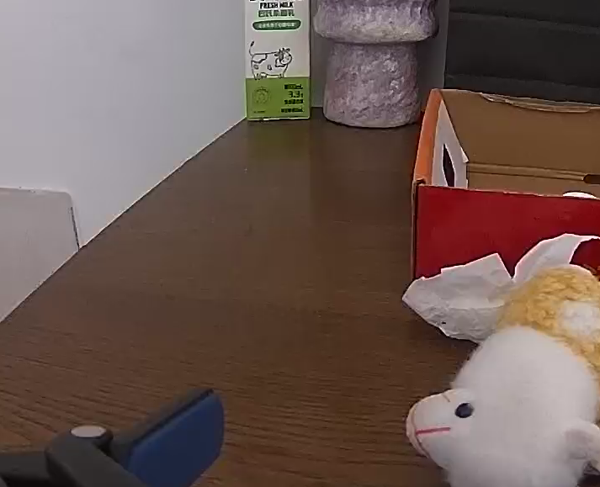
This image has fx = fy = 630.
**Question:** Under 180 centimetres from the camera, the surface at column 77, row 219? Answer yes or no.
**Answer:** yes

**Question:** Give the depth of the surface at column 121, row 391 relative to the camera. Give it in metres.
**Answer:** 0.284 metres

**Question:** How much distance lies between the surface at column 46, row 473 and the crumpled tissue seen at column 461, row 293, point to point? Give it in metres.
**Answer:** 0.223 metres

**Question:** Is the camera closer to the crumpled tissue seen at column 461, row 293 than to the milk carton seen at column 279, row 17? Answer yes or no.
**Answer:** yes

